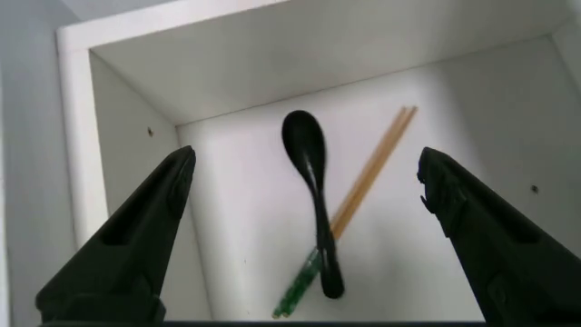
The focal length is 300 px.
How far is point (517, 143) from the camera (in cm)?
27.8
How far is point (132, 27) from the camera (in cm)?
19.3
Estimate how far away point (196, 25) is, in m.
0.20
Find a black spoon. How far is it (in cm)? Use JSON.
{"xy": [307, 145], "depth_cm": 27.7}
